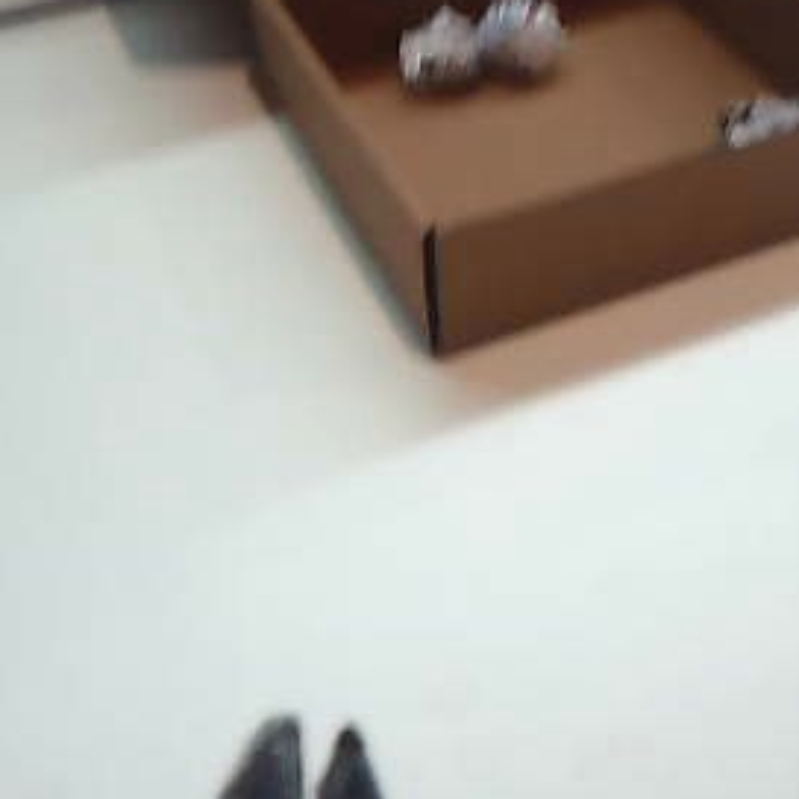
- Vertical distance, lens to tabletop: 0.350 metres
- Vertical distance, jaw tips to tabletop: 0.259 metres
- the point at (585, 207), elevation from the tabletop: 0.053 metres
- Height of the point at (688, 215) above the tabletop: 0.034 metres
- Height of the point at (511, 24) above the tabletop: 0.027 metres
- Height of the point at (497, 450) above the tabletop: 0.000 metres
